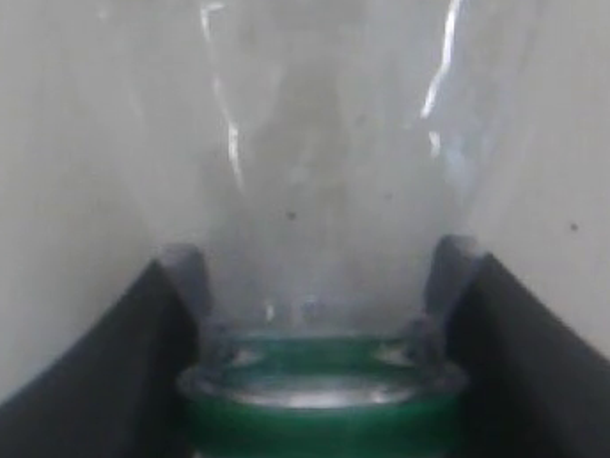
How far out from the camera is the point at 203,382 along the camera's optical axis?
0.103 metres

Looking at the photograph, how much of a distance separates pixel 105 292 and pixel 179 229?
0.047 feet

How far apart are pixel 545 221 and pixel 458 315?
0.035m

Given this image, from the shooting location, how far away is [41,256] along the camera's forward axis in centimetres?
13.3

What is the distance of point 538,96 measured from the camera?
0.140 metres

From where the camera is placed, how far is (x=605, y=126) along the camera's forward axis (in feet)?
0.461

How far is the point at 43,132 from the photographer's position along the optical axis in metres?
0.135

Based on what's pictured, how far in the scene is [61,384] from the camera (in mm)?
92

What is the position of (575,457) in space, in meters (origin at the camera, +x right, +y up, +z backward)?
(0.023, -0.019, -0.075)

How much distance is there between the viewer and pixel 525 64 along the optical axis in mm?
140

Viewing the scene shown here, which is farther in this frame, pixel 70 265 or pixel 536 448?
pixel 70 265

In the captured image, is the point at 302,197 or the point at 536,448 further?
the point at 302,197

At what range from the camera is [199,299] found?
0.122m

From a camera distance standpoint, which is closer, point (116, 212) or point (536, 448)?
point (536, 448)

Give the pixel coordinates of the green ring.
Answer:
(320, 426)

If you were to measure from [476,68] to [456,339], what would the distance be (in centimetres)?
5.0

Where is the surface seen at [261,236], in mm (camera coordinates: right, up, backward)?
(-7, -1, -136)

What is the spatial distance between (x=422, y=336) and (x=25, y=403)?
4.8 centimetres
